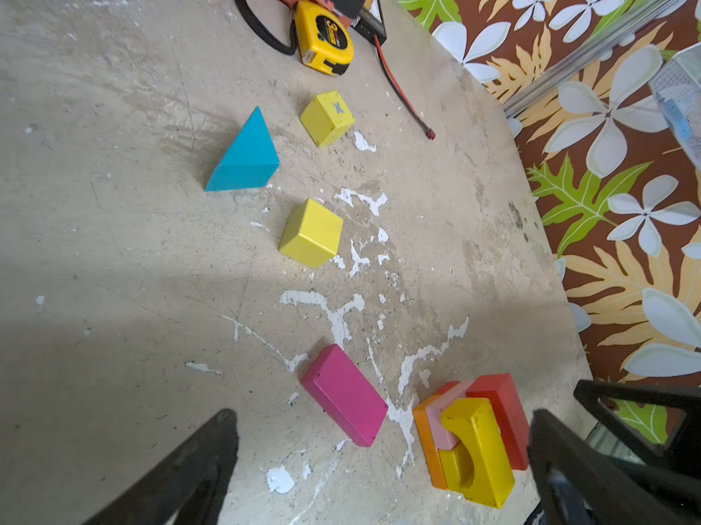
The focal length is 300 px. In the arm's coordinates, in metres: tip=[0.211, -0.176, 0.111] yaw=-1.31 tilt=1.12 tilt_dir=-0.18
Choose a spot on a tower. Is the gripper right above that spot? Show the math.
Tower: at (474, 438)
Where the gripper would land: (251, 431)
Error right in the picture ~ 0.133 m
Error up in the picture ~ -0.006 m
Picture right, in the arm's axes = (cos(yaw), sin(yaw)) = (cos(-1.31), sin(-1.31)) = (0.258, -0.966)
Picture up, in the arm's axes = (-sin(yaw), cos(yaw)) = (0.966, 0.258)
Move = error right * picture right + error up * picture up = 0.133 * (0.258, -0.966) + (-0.006) * (0.966, 0.258) = (0.029, -0.130) m
Goal = tip + move = (0.211, -0.176) + (0.029, -0.130) = (0.240, -0.306) m
Length of the move = sqrt(0.029**2 + (-0.130)**2) = 0.133 m
Lined up (within 0.02 m)? 0.133 >= 0.02, so no
